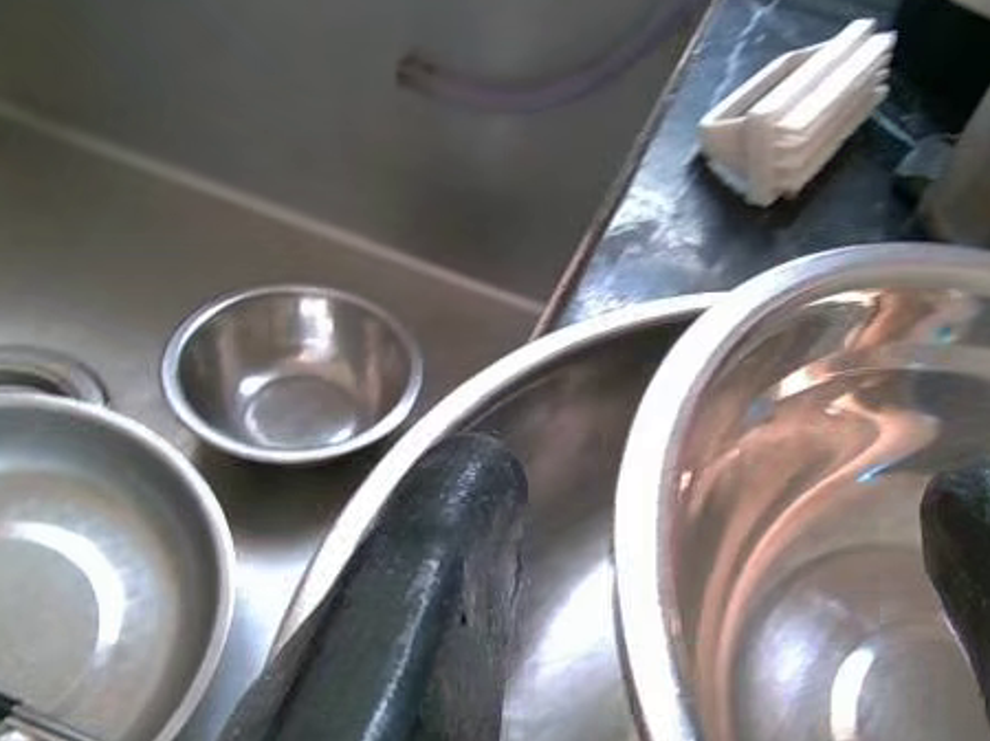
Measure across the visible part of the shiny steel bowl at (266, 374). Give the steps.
Actual size ~ 12.3 cm
Edges: (161, 374), (421, 374)
Apparent size = 421 - 161 = 260 px
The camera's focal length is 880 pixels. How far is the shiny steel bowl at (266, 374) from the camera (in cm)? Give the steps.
Distance = focal length * actual size / apparent size = 880 * 12.3 / 260 = 41.6 cm
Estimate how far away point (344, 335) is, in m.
0.46
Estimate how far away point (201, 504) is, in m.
0.37
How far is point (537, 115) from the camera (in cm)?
43.9
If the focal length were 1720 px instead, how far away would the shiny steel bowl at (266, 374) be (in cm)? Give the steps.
Distance = focal length * actual size / apparent size = 1720 * 12.3 / 260 = 81.4 cm
